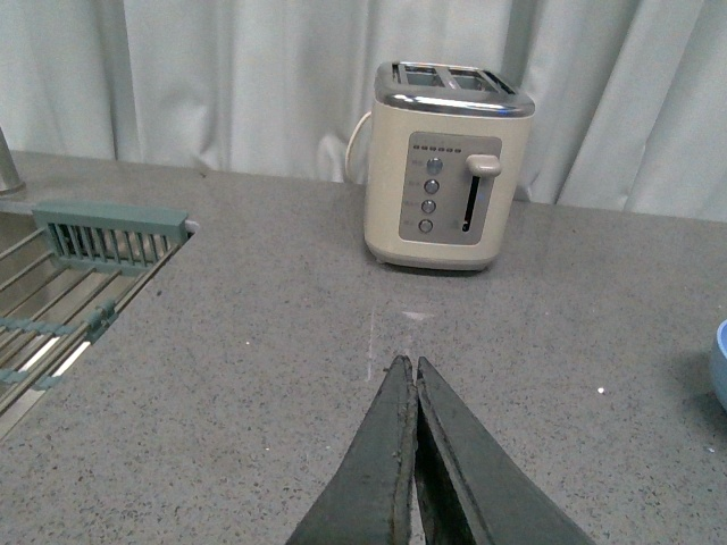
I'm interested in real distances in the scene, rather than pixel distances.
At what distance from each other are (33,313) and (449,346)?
494mm

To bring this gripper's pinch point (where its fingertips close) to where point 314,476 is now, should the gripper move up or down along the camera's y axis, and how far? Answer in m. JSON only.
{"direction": "down", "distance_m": 0.105}

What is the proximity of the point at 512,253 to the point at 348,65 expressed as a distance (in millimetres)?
349

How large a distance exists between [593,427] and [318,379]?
0.679ft

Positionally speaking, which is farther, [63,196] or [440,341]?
[63,196]

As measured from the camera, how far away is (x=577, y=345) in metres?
0.409

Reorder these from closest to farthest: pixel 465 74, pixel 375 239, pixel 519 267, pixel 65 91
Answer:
1. pixel 375 239
2. pixel 519 267
3. pixel 465 74
4. pixel 65 91

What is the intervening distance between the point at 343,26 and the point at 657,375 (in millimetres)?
556

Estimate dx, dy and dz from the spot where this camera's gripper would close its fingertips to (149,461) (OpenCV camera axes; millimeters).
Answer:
(-146, 97, 184)

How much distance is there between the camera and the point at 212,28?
2.071 ft

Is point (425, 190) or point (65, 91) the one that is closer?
point (425, 190)

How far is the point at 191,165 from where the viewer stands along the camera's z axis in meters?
0.738

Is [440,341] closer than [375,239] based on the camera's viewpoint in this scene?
Yes

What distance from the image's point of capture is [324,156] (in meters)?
0.716

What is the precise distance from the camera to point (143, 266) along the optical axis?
0.606 m

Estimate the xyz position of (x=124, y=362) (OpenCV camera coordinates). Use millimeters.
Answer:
(-190, 67, 359)

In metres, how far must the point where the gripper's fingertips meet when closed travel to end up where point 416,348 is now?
0.298

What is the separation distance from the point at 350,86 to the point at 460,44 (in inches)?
6.33

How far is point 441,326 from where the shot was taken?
16.67 inches

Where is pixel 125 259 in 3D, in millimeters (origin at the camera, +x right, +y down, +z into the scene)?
(-324, -27, 616)

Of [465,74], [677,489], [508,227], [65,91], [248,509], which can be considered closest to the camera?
[248,509]

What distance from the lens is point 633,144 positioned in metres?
0.626

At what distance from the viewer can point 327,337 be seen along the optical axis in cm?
39.9

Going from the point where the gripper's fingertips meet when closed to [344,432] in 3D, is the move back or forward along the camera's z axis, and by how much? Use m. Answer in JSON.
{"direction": "forward", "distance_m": 0.211}

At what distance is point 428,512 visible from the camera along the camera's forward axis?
0.081 m

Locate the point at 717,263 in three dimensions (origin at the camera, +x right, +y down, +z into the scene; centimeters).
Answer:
(44.5, -1.9, 56.4)

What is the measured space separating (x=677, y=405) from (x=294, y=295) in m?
0.340
